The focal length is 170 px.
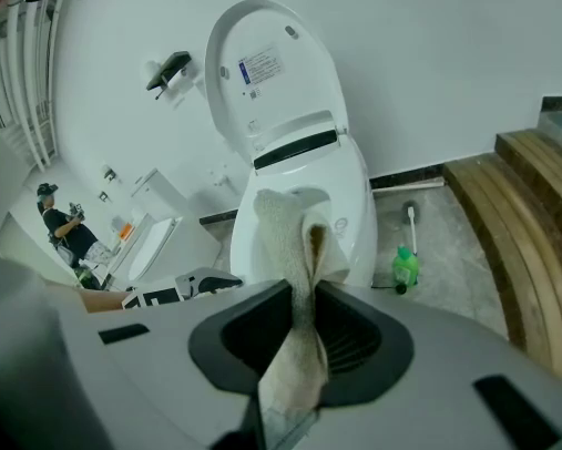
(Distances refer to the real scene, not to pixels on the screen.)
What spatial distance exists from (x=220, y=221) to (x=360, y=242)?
1462mm

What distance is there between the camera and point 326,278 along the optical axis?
0.342 ft

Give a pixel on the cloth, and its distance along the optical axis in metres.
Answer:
(294, 259), 0.105 metres

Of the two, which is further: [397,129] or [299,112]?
[397,129]

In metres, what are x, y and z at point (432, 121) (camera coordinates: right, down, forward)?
(0.662, -0.442, 0.464)

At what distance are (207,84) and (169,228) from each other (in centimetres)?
81.3

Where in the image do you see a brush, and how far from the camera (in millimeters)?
(412,220), 596 millimeters

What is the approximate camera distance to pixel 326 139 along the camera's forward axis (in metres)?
0.43

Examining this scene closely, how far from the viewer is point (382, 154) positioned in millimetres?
678

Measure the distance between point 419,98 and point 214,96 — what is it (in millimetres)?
800

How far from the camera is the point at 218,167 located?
1.04 metres

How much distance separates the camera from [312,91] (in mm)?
402

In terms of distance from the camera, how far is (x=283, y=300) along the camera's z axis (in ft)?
0.32

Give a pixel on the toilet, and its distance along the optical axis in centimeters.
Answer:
(351, 204), 32.3 centimeters

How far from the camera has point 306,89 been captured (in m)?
0.40

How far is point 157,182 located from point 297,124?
2.889 ft

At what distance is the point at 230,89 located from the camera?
18.27 inches

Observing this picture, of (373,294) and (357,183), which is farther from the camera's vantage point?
(357,183)

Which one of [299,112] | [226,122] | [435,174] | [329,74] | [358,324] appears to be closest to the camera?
[358,324]

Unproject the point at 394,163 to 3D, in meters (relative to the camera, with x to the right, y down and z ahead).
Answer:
(0.575, -0.305, 0.695)
